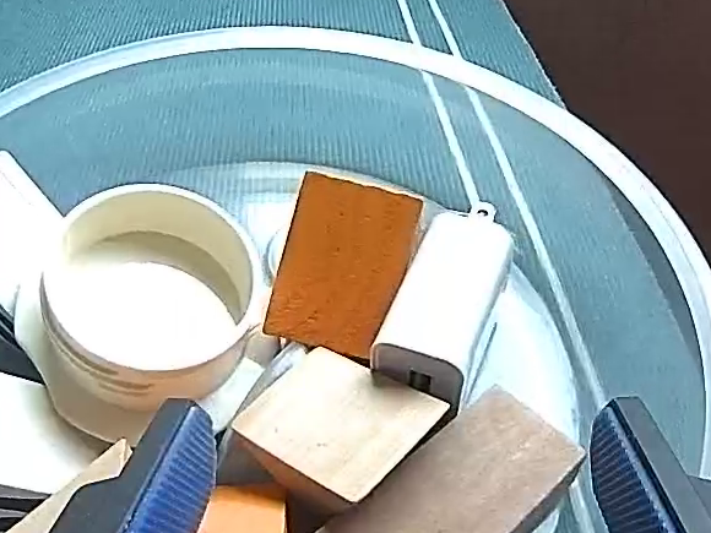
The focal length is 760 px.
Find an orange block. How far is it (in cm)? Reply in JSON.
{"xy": [352, 233], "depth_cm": 17.3}
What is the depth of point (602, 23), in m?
0.536
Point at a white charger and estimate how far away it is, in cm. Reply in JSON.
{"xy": [434, 333], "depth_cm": 15.5}
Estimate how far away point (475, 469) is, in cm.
14.8
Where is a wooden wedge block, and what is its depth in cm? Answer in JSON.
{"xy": [488, 477], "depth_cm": 14.7}
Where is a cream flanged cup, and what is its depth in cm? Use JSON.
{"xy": [147, 305], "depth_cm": 15.9}
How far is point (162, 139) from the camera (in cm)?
23.2
